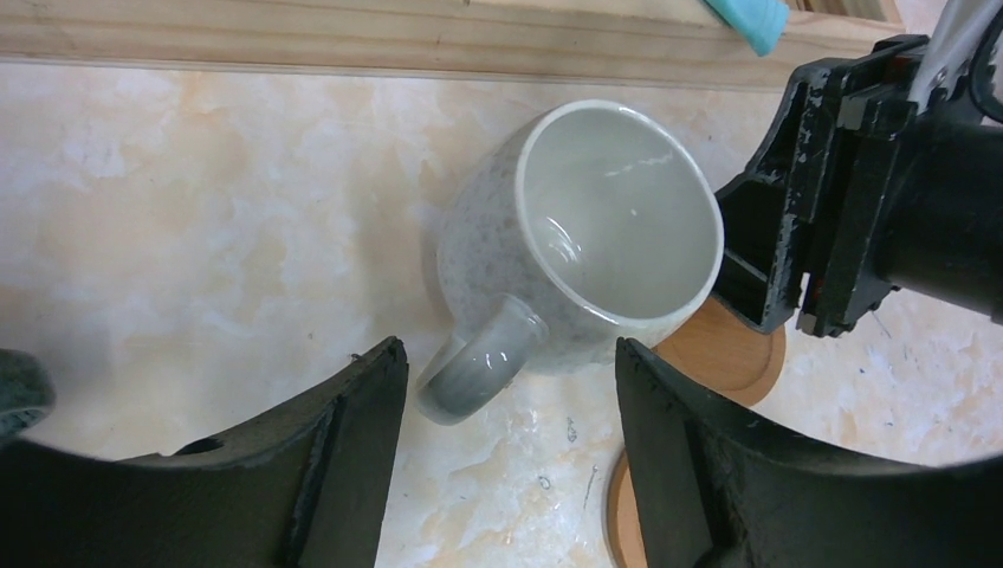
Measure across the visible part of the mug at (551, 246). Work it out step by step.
Real span ≈ 10.1 cm
Edges: (442, 290), (708, 185)
Apparent span = √((708 - 442)² + (290 - 185)²) = 286 px
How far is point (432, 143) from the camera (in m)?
0.242
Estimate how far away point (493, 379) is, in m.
0.147
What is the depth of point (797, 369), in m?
0.285
